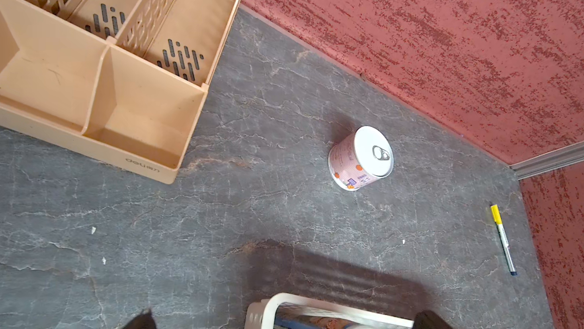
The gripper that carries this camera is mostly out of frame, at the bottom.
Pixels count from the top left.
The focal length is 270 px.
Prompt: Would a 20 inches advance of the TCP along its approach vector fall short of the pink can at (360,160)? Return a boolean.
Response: false

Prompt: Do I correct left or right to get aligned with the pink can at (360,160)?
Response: right

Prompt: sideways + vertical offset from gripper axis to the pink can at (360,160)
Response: right by 4.1 inches / down by 2.6 inches

